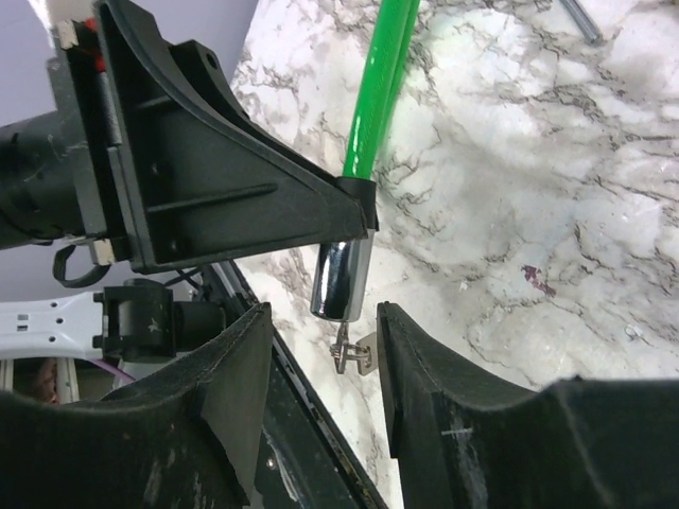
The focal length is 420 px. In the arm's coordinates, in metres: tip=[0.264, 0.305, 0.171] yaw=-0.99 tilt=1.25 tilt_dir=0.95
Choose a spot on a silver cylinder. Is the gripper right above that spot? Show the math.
Silver cylinder: at (343, 264)
Where the gripper would land: (526, 324)
Offset right in the image ~ -0.004 m
Offset up in the image ~ 0.019 m
Image right, in the arm's axes = (cos(yaw), sin(yaw)) = (cos(-0.99), sin(-0.99)) = (0.549, -0.836)
Image up, in the arm's axes = (-sin(yaw), cos(yaw)) = (0.836, 0.549)
Move = offset right * image right + offset up * image up = -0.004 * (0.549, -0.836) + 0.019 * (0.836, 0.549) = (0.014, 0.014) m
Goal = tip + move = (0.264, 0.305) + (0.014, 0.014) = (0.278, 0.319) m
Length of the move = sqrt(0.014**2 + 0.014**2) = 0.01980 m
Lined up (within 0.02 m)? 0.01980 < 0.02, so yes
